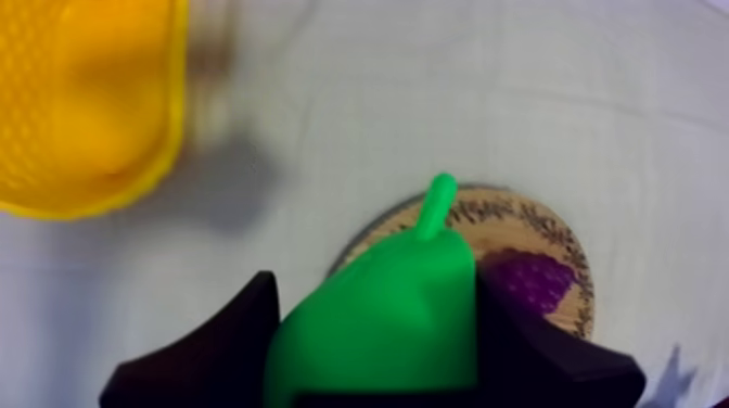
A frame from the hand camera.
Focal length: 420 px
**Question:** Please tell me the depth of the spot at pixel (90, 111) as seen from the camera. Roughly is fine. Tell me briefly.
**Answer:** Around 32 centimeters.

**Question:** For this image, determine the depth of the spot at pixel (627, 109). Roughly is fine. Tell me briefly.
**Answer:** 45 centimeters or so.

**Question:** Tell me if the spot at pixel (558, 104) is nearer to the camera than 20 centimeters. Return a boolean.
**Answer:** false

